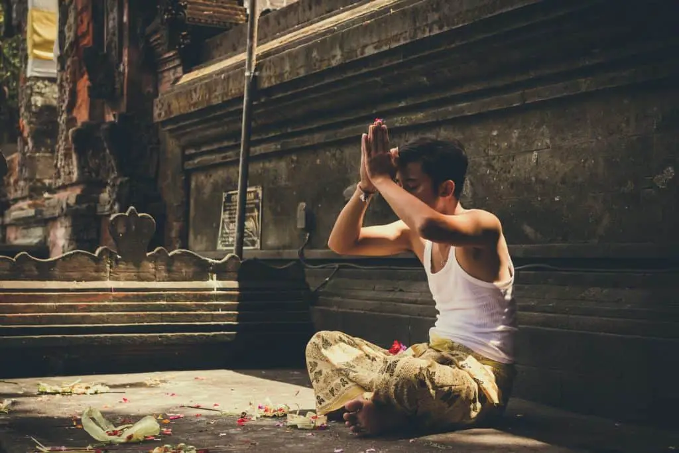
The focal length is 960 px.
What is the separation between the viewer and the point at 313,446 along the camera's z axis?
4184mm

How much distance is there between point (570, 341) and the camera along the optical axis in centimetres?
551

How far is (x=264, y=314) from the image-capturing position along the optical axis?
25.6 ft

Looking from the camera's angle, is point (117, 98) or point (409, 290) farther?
point (117, 98)

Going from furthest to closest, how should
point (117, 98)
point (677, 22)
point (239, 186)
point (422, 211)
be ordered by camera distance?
point (117, 98), point (239, 186), point (677, 22), point (422, 211)

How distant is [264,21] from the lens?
9.91m

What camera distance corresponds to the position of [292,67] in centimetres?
860

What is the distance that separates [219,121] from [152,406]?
5125mm

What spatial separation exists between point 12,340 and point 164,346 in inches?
43.9

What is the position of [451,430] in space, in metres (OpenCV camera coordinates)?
(0.53, 0.96, 4.51)

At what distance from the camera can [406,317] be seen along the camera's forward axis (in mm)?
6965

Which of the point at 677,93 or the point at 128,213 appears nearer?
the point at 677,93

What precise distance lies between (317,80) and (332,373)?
4.18 m

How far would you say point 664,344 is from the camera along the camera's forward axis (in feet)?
16.3

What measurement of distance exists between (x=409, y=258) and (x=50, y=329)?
275cm

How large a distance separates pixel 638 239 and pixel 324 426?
86.2 inches

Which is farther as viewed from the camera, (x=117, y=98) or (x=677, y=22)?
(x=117, y=98)

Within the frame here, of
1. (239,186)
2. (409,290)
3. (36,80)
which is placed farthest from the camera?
(36,80)

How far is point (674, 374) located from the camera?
193 inches

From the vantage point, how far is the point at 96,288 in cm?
722

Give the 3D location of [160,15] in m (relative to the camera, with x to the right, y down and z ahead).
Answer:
(-2.03, -2.40, 10.91)

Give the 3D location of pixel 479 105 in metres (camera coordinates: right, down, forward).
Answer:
(0.98, -0.85, 6.73)

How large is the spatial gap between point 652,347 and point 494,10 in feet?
7.98
